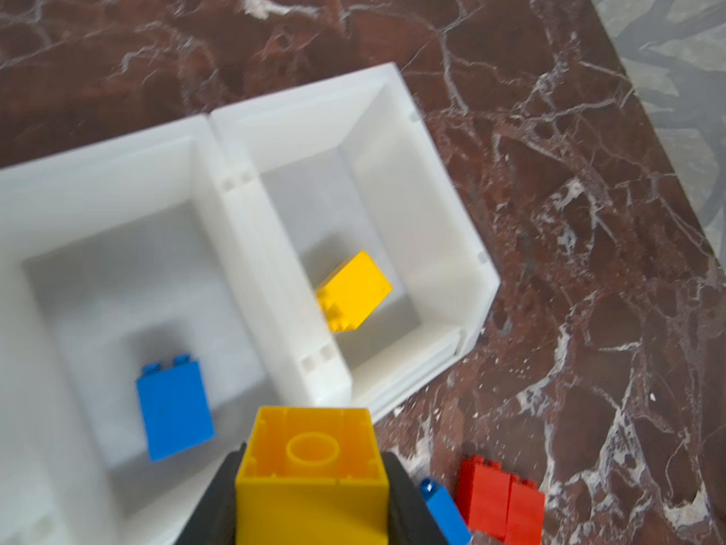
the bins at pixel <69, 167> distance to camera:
140 millimeters
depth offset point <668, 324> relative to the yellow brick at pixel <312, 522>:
353 millimeters
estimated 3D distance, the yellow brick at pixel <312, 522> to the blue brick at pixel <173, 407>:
132 millimeters
